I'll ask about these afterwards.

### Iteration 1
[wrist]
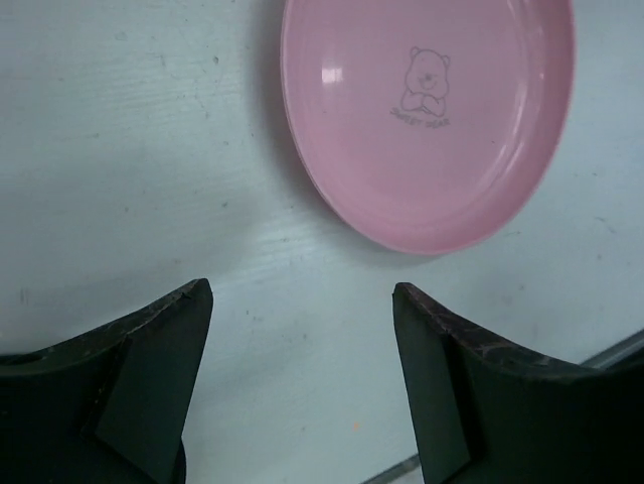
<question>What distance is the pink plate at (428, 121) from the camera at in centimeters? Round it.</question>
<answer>Roughly 25 centimetres.</answer>

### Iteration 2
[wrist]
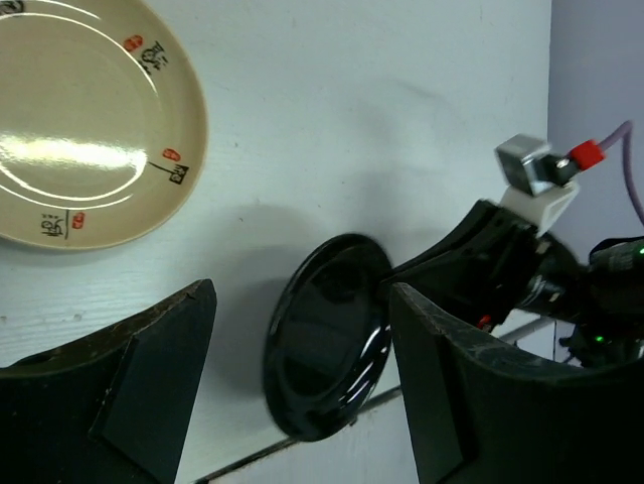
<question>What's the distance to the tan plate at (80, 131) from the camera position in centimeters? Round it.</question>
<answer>Roughly 22 centimetres.</answer>
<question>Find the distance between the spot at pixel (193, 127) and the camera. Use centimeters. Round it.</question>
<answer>Roughly 26 centimetres.</answer>
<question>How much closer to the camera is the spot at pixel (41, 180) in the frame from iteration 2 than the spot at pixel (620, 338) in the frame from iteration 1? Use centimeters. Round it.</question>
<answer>19 centimetres.</answer>
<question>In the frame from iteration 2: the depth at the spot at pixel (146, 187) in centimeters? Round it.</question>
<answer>Roughly 24 centimetres.</answer>
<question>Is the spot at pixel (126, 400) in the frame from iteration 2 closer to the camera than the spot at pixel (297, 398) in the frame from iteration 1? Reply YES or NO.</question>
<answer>YES.</answer>
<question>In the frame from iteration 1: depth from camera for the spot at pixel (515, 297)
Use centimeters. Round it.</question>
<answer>Roughly 32 centimetres.</answer>
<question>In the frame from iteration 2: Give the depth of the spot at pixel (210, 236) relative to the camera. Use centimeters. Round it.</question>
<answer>Roughly 28 centimetres.</answer>
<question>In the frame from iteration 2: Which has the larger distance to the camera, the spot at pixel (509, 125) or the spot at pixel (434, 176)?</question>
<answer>The spot at pixel (509, 125).</answer>
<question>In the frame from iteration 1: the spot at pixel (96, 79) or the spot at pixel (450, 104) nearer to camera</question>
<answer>The spot at pixel (96, 79).</answer>
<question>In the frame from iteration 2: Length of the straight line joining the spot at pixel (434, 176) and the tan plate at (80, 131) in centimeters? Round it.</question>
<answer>Roughly 38 centimetres.</answer>
